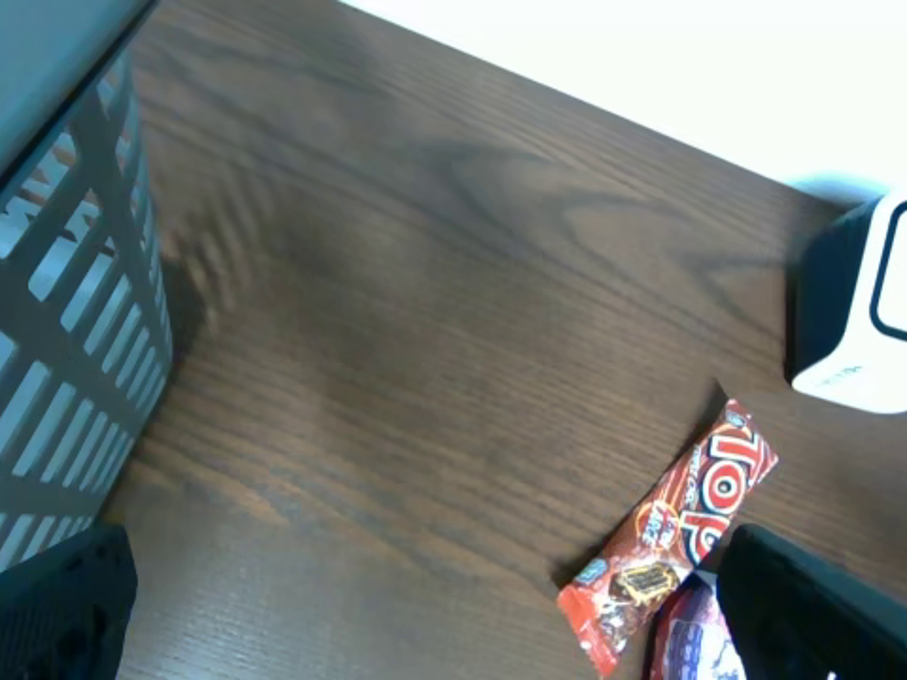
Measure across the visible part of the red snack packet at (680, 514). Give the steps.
True size: about 16.1 cm
Edges: (579, 639), (753, 427)
Apparent size = sqrt((753 - 579)^2 + (639 - 427)^2) = 274 px
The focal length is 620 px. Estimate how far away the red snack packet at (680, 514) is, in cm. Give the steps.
Distance = focal length * true size / apparent size = 620 * 16.1 / 274 = 36.4 cm
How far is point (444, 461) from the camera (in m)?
0.351
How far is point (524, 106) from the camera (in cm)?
44.5
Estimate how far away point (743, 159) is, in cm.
46.4
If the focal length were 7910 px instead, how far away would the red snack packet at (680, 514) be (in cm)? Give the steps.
Distance = focal length * true size / apparent size = 7910 * 16.1 / 274 = 464.8 cm
